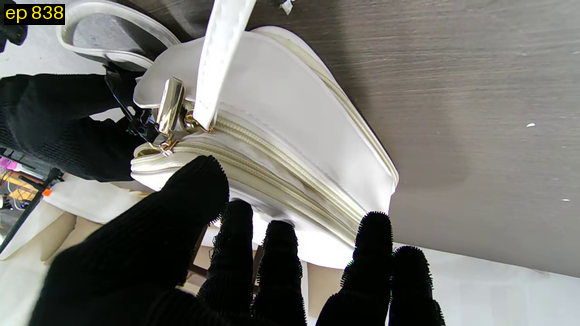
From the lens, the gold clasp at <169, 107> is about 127 millimetres away.
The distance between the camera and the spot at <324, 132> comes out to 168 millimetres.
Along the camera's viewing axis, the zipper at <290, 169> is 151 millimetres out.
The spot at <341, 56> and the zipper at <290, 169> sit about 80 millimetres from each other.
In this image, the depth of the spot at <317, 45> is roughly 157 millimetres.
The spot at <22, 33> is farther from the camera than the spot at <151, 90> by 25 millimetres.
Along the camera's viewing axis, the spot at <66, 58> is 257 millimetres out.
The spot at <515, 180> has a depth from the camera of 219 millimetres.
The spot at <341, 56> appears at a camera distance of 158 millimetres.
